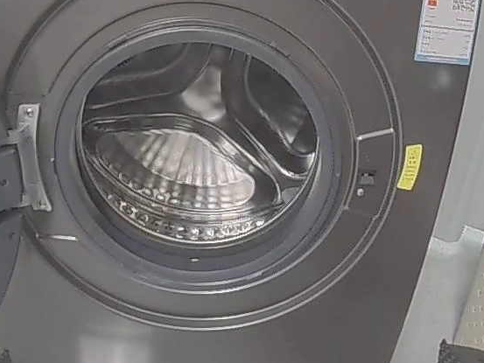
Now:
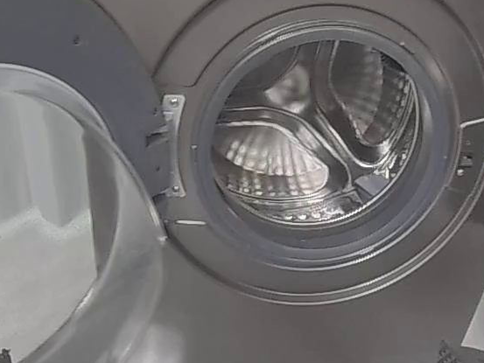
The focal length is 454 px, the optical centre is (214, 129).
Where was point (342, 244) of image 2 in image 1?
[236, 266]
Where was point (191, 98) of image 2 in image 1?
[45, 107]
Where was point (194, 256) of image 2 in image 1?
[72, 273]
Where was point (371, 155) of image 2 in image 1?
[299, 166]
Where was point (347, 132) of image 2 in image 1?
[272, 141]
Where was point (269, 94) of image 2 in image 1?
[185, 99]
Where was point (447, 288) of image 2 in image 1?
[358, 318]
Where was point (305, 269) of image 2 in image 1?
[188, 292]
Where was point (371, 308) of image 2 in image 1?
[270, 336]
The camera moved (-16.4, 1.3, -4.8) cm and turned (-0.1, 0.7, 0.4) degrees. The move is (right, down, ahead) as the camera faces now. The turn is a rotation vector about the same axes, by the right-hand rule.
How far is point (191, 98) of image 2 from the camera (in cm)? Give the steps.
In image 1: (45, 107)
Lens distortion: too large to triangulate
Depth: about 53.2 cm
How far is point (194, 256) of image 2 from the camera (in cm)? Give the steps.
In image 1: (72, 273)
Lens distortion: too large to triangulate
Depth: about 60.5 cm
